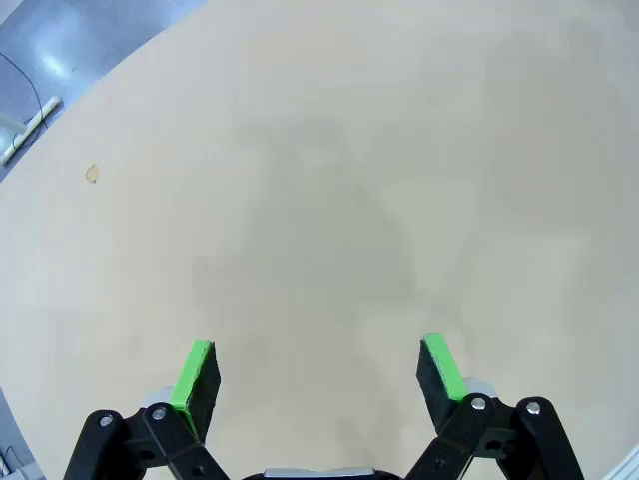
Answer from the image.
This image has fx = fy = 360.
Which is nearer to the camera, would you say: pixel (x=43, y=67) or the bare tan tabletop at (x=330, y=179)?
the bare tan tabletop at (x=330, y=179)
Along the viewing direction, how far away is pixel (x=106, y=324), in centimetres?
26.9 centimetres
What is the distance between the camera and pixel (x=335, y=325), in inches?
9.8 inches
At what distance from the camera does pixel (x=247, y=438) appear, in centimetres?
24.6 centimetres
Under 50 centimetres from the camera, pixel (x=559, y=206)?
yes
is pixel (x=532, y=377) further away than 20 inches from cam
no
